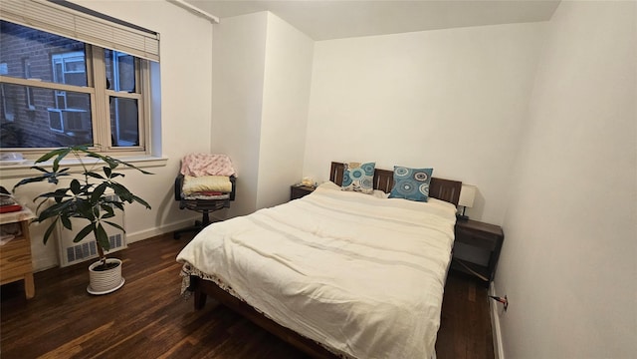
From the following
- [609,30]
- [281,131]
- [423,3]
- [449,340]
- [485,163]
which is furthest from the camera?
[281,131]

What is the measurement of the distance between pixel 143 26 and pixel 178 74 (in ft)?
1.65

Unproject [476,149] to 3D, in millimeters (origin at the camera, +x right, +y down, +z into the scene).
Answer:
(1638, -315, 2711)

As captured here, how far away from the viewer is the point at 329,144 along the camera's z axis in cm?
351

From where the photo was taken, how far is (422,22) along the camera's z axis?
263 cm

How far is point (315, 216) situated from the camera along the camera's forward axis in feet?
7.29

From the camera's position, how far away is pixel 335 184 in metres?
3.30

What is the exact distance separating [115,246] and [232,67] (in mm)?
2222

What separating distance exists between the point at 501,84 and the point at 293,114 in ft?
7.42

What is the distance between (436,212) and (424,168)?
2.21 feet

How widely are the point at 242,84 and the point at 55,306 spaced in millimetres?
2477

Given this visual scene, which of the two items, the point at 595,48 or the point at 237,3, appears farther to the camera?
the point at 237,3

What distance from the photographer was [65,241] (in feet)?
7.06

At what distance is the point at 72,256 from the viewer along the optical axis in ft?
7.27

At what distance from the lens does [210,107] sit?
3.27m

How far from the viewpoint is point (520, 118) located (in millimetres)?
2508

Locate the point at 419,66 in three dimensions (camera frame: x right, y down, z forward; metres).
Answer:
(1.11, -1.25, 2.88)

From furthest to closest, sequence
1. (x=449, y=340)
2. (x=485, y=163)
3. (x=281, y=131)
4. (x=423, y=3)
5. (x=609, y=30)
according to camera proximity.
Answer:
(x=281, y=131)
(x=485, y=163)
(x=423, y=3)
(x=449, y=340)
(x=609, y=30)

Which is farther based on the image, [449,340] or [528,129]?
[528,129]

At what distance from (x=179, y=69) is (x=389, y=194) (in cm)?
270

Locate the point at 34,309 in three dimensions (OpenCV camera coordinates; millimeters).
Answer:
(-1866, 853, 1714)

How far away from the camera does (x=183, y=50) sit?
2875mm

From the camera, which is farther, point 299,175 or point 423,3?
point 299,175
